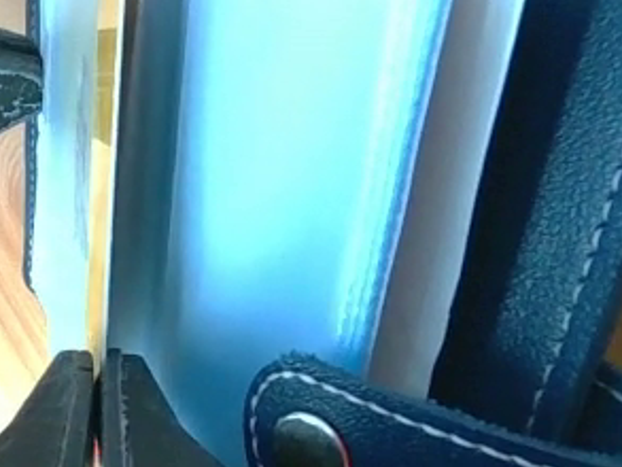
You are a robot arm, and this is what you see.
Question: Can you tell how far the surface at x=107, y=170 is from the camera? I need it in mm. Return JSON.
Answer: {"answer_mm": 137}

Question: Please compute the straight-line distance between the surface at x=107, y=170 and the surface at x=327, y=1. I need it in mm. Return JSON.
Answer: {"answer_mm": 45}

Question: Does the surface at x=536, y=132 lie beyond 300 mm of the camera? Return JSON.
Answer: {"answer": false}

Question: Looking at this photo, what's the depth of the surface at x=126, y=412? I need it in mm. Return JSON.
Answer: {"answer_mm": 107}

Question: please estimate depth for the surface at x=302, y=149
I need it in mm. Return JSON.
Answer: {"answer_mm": 116}

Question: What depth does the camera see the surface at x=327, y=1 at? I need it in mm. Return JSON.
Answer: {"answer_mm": 111}

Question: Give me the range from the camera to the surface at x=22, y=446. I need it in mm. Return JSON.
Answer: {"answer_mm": 93}

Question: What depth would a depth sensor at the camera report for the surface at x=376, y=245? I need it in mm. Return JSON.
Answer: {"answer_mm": 110}

